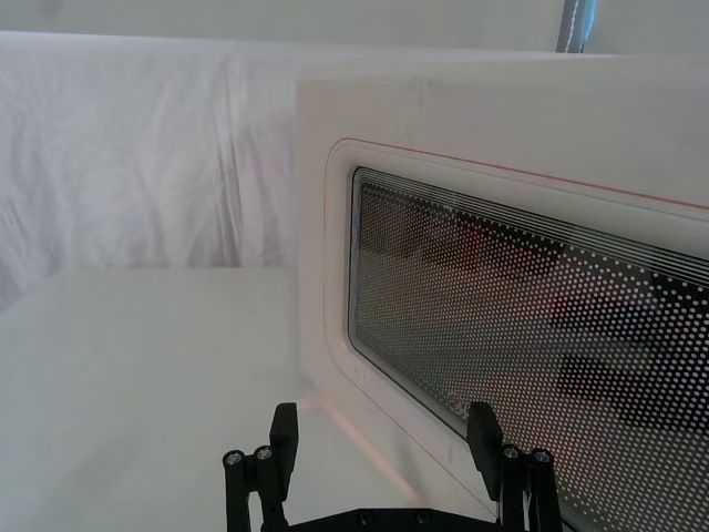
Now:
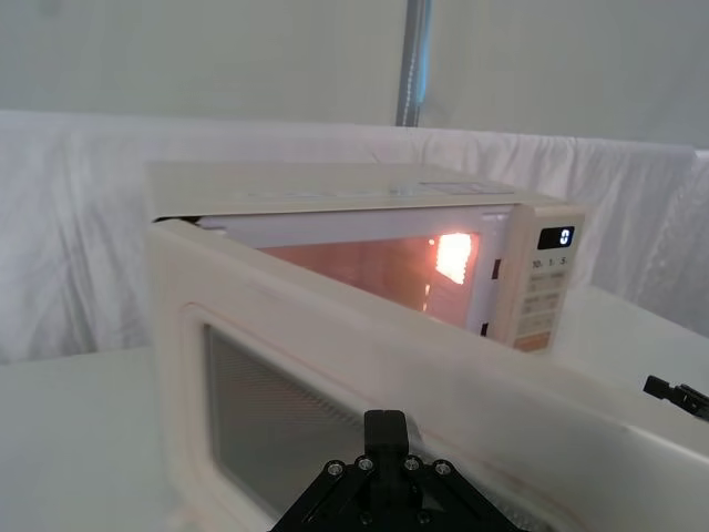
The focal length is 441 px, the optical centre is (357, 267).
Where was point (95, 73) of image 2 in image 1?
[257, 21]
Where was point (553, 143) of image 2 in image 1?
out of view
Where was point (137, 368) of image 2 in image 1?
[275, 282]
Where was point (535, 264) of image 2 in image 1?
out of view
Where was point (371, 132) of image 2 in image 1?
[529, 57]
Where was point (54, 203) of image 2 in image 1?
[215, 125]
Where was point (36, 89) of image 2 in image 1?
[208, 38]
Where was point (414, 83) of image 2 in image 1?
[581, 17]
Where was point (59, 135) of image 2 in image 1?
[223, 59]
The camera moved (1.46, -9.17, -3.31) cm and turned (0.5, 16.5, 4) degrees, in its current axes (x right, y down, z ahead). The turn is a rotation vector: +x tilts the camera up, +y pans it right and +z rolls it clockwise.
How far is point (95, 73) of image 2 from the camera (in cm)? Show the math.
In image 1: (257, 21)
Lens distortion: small
Corrected for the turn = (257, 21) rotated by (-0.5, -16.5, -4) degrees = (91, 9)
Disparity in y = 9 - 73 = -64 px
Pixels from centre = 9 - 267 = -258 px
Depth = (focal length × move down - pixels from centre × move ahead) / disparity = (441 × (-9.17) - (-258) × (-3.31)) / (-64) = (-4043.97 - 853.98) / (-64) = -4897.95 / (-64) = 76.5 cm
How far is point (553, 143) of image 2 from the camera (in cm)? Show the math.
In image 1: out of view, so can't triangulate
Depth by eye ≈ 86.5 cm
